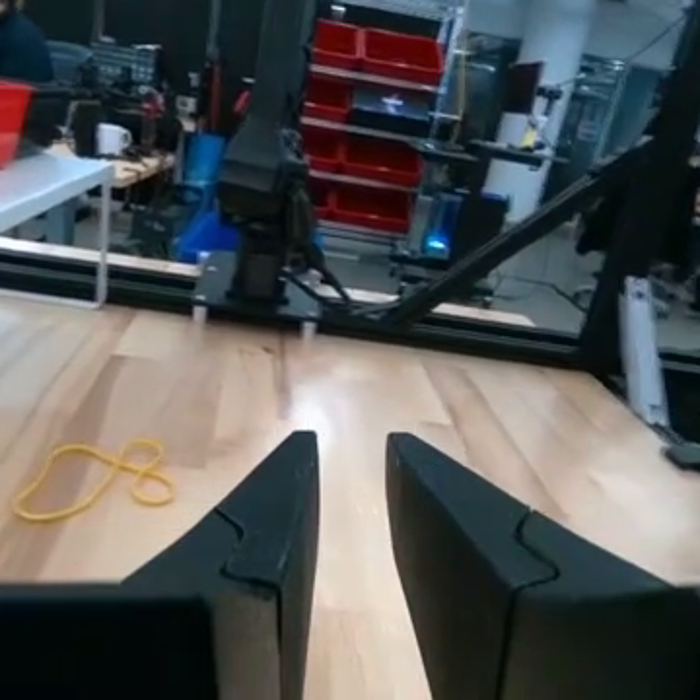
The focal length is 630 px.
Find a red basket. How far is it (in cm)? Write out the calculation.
Pixel: (401, 57)
Opposite edges: (362, 51), (441, 63)
Apparent size = sqrt((441 - 362)**2 + (63 - 51)**2) = 80 px
Physical size ~ 47.9 cm
Distance from the camera = focal length * physical size / apparent size = 630 * 47.9 / 80 = 377.2 cm
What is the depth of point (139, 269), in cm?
67.8
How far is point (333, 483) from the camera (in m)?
0.393
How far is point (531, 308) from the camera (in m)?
3.822
